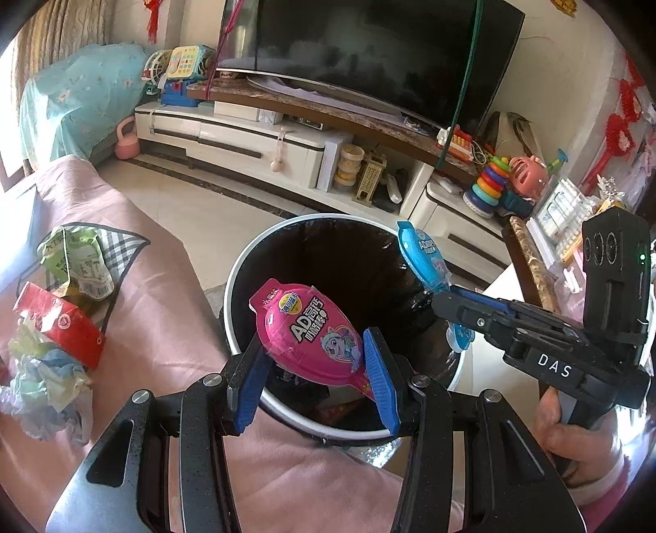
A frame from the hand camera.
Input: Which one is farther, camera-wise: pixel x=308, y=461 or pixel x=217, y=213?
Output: pixel x=217, y=213
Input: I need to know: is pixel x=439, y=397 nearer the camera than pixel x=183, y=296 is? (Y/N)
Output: Y
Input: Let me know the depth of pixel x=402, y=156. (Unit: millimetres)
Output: 995 mm
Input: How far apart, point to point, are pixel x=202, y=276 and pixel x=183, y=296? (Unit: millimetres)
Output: 631 mm
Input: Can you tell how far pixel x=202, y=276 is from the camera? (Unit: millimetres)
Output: 764 mm
